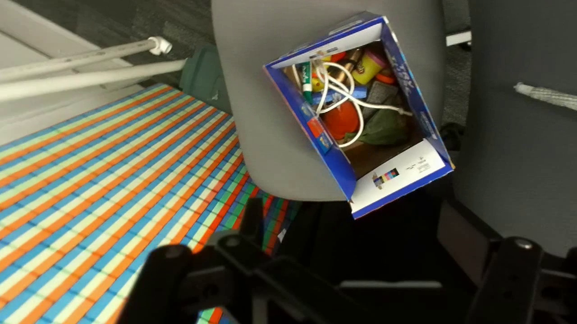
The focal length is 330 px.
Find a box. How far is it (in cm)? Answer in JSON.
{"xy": [411, 164], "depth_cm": 51.4}
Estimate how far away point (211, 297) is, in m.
0.114
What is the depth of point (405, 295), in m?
0.092
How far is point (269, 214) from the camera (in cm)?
76.1
